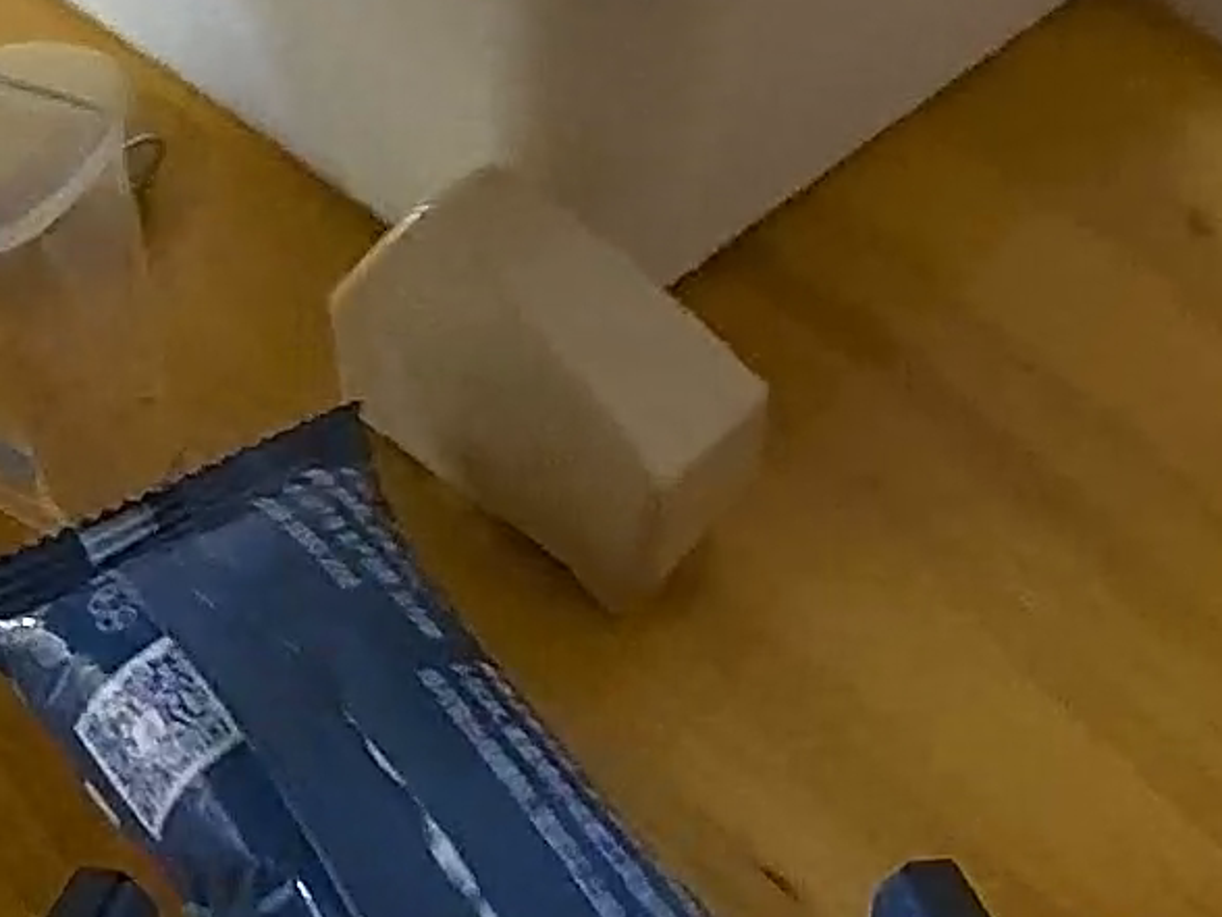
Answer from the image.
Down or up in the picture: which way must the blue packet go to end up at the beige block at x=547, y=381?
A. down
B. up
B
Tell me which way the blue packet should move sideways to be centred in the frame.
A. left
B. right
B
